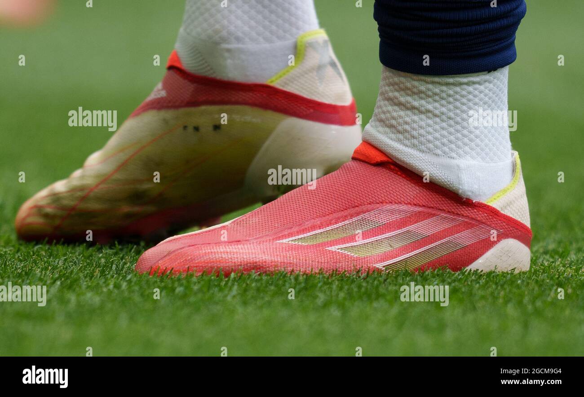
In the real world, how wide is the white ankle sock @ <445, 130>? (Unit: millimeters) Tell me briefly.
102 millimeters
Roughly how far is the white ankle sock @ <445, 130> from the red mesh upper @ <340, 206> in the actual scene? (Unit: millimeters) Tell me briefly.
94 millimeters
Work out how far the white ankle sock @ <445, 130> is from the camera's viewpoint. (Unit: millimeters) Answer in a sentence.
Its depth is about 856 millimeters.
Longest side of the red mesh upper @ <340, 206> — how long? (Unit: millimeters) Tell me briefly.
Maybe 274 millimeters.
